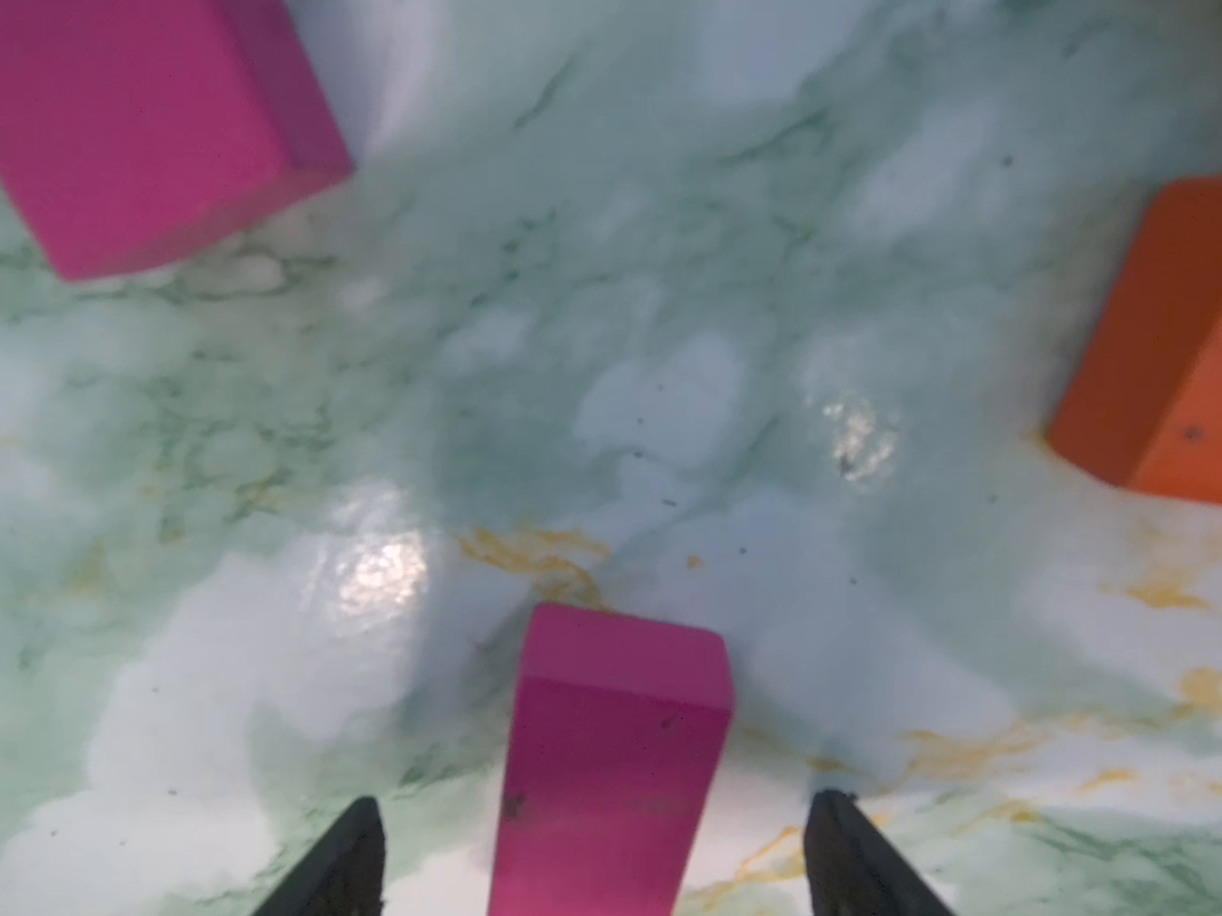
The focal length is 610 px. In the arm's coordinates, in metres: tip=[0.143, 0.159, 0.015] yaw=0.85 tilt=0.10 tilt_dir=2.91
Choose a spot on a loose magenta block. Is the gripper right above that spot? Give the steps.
Loose magenta block: pixel (606, 707)
Going straight down, the gripper lands at: (582, 831)
Offset right in the picture ≈ 0.003 m
Offset up in the picture ≈ 0.028 m
Picture right, in the arm's axes = (cos(yaw), sin(yaw)) = (cos(0.85), sin(0.85)) = (0.660, 0.751)
Picture up, in the arm's axes = (-sin(yaw), cos(yaw)) = (-0.751, 0.660)
Move = offset right × picture right + offset up × picture up = 0.003 × (0.660, 0.751) + 0.028 × (-0.751, 0.660) = (-0.019, 0.021) m
Goal = tip + move = (0.143, 0.159) + (-0.019, 0.021) = (0.124, 0.180) m
Distance to move = √((-0.019)² + 0.021²) = 0.028 m
Lined up (within 0.02 m)? 0.028 ≥ 0.02, so no
